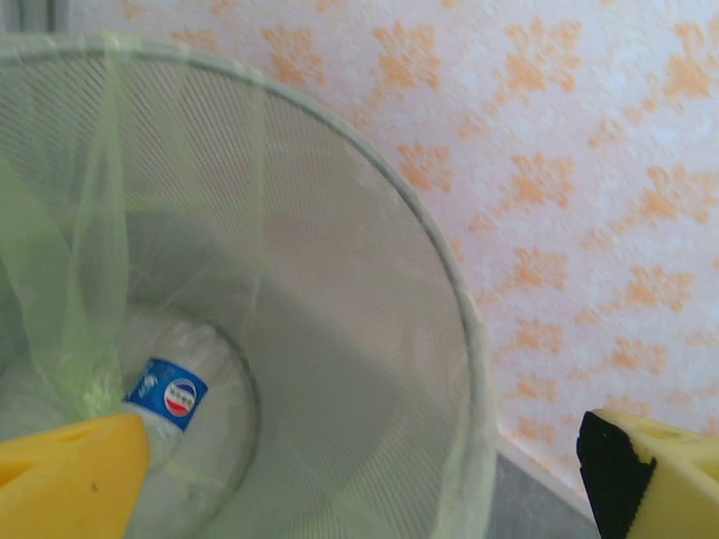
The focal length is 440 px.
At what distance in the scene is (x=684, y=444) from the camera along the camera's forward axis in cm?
7.2

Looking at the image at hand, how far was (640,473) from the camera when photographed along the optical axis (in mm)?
72

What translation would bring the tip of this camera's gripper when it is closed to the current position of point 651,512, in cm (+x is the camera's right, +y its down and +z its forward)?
(4.6, 0.4, -2.3)

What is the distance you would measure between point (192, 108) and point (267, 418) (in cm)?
27.9

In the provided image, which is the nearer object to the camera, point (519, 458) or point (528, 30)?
point (528, 30)

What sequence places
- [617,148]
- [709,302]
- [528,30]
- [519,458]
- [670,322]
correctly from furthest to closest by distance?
[519,458] > [670,322] > [709,302] > [617,148] > [528,30]

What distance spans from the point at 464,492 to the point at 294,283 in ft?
0.63

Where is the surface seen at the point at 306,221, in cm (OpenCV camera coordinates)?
(-3.2, -3.3, 29.6)

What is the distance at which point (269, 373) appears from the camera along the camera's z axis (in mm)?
402

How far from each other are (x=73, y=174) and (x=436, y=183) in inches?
10.74

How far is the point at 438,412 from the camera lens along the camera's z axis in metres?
0.22

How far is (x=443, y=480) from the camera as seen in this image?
0.19 m

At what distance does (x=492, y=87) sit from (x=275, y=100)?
166 millimetres

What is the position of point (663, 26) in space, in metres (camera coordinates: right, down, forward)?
(0.182, -0.144, 0.258)

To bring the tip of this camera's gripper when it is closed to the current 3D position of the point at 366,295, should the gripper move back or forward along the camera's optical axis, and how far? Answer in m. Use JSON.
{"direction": "forward", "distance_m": 0.195}

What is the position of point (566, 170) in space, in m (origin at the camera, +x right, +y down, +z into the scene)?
(0.164, -0.077, 0.338)

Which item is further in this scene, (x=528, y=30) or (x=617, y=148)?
(x=617, y=148)

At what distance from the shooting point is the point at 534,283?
0.42 metres

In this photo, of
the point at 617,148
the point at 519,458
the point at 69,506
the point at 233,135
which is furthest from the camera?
the point at 519,458

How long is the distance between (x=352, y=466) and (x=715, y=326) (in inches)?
13.45

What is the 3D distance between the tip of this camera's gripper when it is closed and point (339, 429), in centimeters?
21.9

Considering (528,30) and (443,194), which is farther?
(443,194)

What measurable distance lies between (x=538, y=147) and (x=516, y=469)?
0.45 metres

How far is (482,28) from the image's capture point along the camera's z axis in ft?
0.96

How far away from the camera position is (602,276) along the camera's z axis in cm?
39.0

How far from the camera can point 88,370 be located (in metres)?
0.35

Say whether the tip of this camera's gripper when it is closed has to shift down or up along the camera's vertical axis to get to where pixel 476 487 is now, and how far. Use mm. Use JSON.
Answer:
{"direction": "down", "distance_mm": 59}
